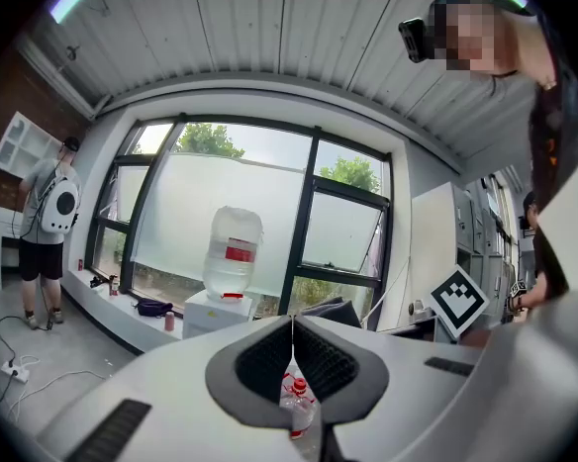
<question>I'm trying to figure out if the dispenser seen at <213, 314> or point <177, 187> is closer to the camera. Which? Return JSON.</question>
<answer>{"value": "dispenser seen at <213, 314>"}</answer>
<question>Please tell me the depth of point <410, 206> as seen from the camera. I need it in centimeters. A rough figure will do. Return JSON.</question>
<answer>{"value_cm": 116}</answer>
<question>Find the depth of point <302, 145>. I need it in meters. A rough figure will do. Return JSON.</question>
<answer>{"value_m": 1.52}</answer>
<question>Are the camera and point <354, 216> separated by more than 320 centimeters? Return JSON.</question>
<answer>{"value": false}</answer>
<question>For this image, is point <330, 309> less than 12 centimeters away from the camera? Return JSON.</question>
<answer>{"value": false}</answer>
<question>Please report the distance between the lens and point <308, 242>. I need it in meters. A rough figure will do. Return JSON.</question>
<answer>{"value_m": 1.32}</answer>
